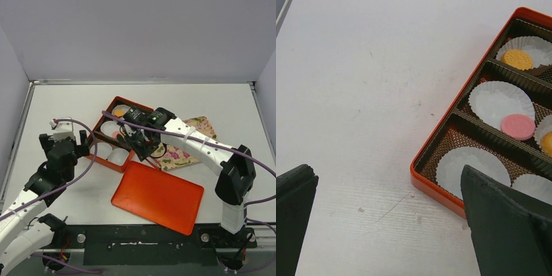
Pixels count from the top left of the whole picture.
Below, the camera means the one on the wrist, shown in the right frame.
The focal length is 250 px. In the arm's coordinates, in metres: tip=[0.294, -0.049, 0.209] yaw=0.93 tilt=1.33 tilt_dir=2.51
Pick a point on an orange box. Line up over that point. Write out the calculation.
Orange box: pixel (433, 191)
Where the gripper would land: (398, 218)
Error right in the picture ≈ 0.043 m
Error up in the picture ≈ 0.026 m
Picture right, in the arm's axes = (cos(yaw), sin(yaw)) = (cos(0.93), sin(0.93)) = (0.598, 0.802)
Picture up, in the arm's axes = (-sin(yaw), cos(yaw)) = (-0.802, 0.598)
Move = error right × picture right + error up × picture up = 0.043 × (0.598, 0.802) + 0.026 × (-0.802, 0.598) = (0.005, 0.050) m
Target = tip + move = (0.294, -0.049) + (0.005, 0.050) = (0.299, 0.001) m
Distance to move = √(0.005² + 0.050²) = 0.050 m
Already lined up (within 0.02 m)? 0.050 ≥ 0.02, so no
